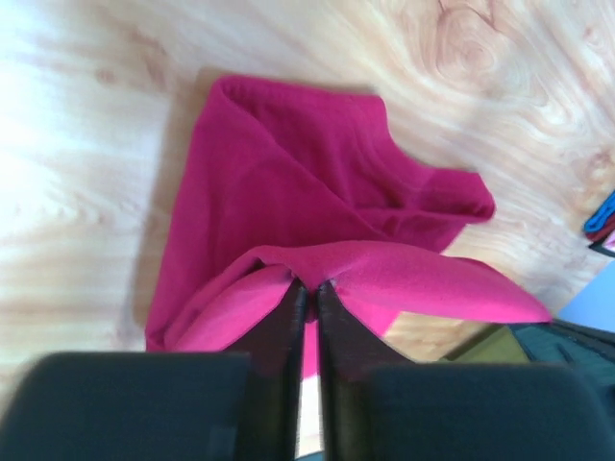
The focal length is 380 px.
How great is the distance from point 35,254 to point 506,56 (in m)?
0.31

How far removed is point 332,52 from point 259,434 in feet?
0.63

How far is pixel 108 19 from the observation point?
0.14 meters

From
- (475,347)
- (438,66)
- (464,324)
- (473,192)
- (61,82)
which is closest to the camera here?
(61,82)

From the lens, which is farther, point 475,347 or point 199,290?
point 475,347

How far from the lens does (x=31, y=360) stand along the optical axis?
8.97 inches

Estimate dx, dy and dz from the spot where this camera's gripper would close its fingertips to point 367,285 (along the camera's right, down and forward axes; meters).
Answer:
(0.025, 0.003, 0.021)

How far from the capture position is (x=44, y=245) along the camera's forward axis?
0.19m

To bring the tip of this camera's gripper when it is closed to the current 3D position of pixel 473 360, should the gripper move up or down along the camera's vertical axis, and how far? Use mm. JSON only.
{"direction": "down", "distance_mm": 172}

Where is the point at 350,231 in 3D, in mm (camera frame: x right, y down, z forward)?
(25, -1, 259)

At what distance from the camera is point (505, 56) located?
250mm

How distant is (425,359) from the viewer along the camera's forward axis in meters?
0.55

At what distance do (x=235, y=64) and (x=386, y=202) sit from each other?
0.14 m

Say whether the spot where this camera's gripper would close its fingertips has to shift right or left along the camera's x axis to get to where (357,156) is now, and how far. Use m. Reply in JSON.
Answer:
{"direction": "right", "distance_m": 0.029}

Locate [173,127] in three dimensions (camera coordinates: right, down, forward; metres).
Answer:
(-0.068, -0.051, 0.181)

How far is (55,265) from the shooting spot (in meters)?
0.20

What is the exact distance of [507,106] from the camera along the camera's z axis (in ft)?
0.93

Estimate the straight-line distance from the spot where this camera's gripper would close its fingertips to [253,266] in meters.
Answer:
0.05

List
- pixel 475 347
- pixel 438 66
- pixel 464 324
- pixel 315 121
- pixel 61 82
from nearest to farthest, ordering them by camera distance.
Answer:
1. pixel 61 82
2. pixel 315 121
3. pixel 438 66
4. pixel 464 324
5. pixel 475 347

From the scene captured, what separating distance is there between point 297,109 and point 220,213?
0.07 m

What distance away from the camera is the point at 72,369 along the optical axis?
32 millimetres

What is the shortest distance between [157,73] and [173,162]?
0.146ft

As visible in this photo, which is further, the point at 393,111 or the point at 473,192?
the point at 473,192

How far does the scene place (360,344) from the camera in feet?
0.27

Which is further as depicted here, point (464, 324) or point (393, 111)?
point (464, 324)

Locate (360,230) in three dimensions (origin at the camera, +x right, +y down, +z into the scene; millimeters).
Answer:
(33, -2, 263)

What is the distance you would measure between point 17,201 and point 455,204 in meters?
0.28
